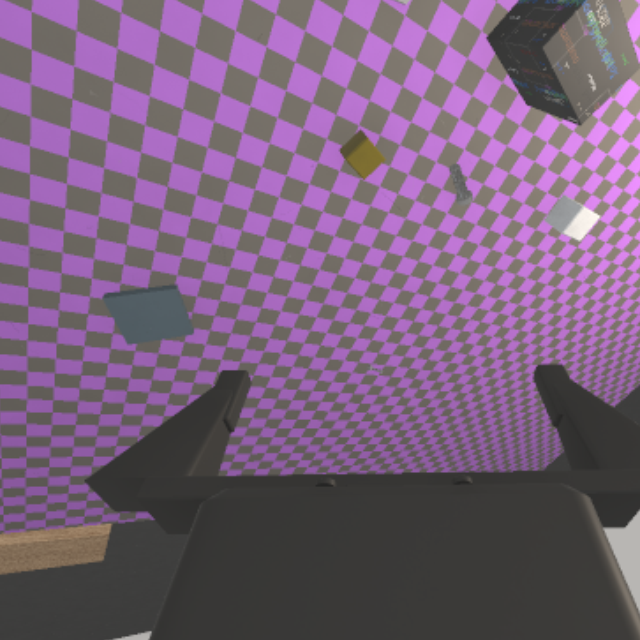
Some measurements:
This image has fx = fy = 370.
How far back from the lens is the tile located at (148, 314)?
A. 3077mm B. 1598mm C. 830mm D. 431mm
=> D. 431mm
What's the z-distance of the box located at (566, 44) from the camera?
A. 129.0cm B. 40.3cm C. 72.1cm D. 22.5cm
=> D. 22.5cm
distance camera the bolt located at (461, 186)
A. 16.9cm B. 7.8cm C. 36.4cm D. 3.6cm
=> C. 36.4cm
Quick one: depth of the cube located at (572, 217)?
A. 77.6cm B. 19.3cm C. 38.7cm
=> C. 38.7cm
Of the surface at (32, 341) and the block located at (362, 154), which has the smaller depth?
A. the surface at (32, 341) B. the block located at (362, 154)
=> B. the block located at (362, 154)
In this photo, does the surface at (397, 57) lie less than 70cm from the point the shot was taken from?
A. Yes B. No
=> A. Yes
